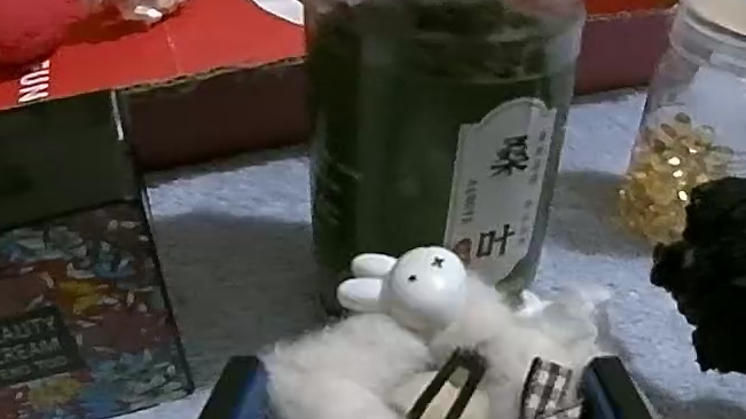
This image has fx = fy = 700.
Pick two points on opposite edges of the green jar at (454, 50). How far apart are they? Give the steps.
Real span ≈ 5.2 cm
Endpoints: (307, 49), (577, 51)
Apparent span = sqrt((577 - 307)^2 + (51 - 49)^2) = 270 px
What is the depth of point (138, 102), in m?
0.189
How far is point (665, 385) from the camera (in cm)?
17.4
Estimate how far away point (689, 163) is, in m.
0.199
